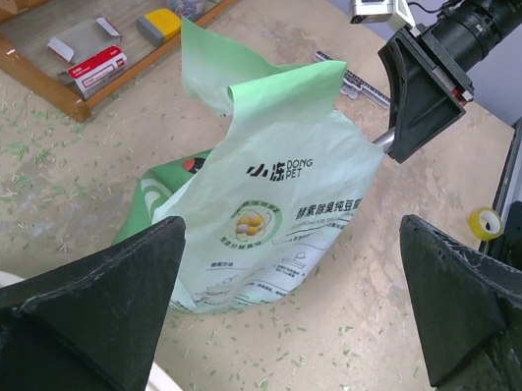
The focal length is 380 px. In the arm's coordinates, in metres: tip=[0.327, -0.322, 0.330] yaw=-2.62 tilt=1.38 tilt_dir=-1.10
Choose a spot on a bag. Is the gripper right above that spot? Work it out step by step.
Bag: pixel (266, 199)
Where the gripper would land: (222, 329)
Error right in the picture ≈ 0.008 m
Error up in the picture ≈ 0.064 m
Picture right, in the arm's axes = (cos(yaw), sin(yaw)) = (cos(-2.62), sin(-2.62)) = (-0.867, -0.498)
Picture up, in the arm's axes = (-sin(yaw), cos(yaw)) = (0.498, -0.867)
Move = error right * picture right + error up * picture up = 0.008 * (-0.867, -0.498) + 0.064 * (0.498, -0.867) = (0.025, -0.059) m
Target = tip + move = (0.327, -0.322) + (0.025, -0.059) = (0.352, -0.381) m
Distance to move = sqrt(0.025^2 + (-0.059)^2) = 0.064 m
Lined up (within 0.02 m)? 0.064 >= 0.02, so no
